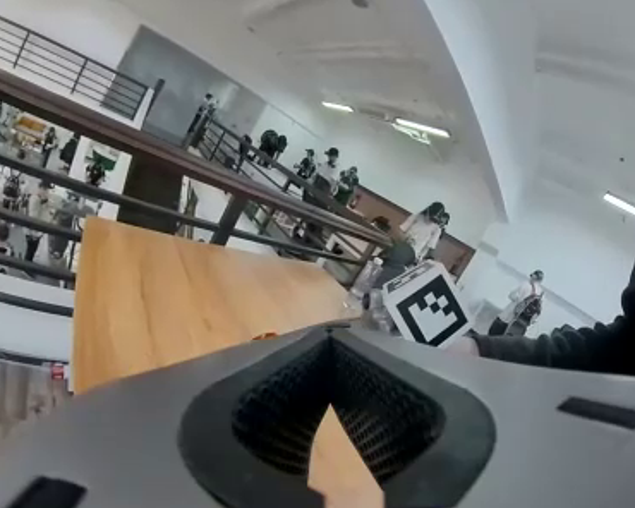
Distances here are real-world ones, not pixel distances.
How far is the point at <462, 263> located from the point at <265, 55>? Answer in a sentence.
=> In the real scene, the point at <462, 263> and the point at <265, 55> are separated by 18.5 feet, point to point.
How far is the point at <455, 6> located from the point at <539, 208>? Answer in a sentence.
=> In the real scene, the point at <455, 6> and the point at <539, 208> are separated by 12.0 feet, point to point.
How far is the point at <500, 278> located from the point at <318, 201>? Answer in a sentence.
=> In the real scene, the point at <500, 278> and the point at <318, 201> are separated by 10.1 feet, point to point.
